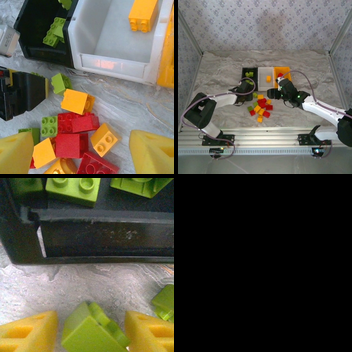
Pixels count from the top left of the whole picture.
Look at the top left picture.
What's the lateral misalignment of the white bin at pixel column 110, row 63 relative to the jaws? 4.2 cm to the right
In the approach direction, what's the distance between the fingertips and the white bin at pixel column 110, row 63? ~12.8 cm
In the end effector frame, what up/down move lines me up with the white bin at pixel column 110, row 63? 0.5 cm up
